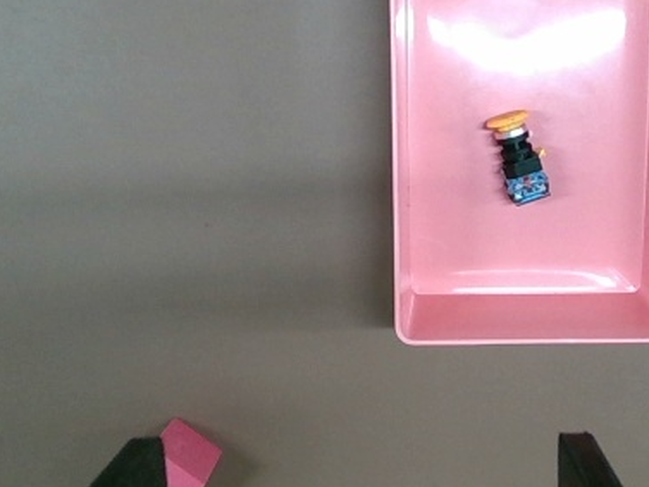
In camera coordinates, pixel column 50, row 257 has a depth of 0.678 m.
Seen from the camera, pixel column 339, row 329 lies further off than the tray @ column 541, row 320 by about 0.093 m.
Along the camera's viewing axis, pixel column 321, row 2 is 0.584 m out.
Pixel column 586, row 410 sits 0.639 m from the camera.
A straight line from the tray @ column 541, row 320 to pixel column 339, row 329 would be 0.195 m long.
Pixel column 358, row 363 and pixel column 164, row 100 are 0.309 m apart.
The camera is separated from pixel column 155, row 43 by 0.614 m.
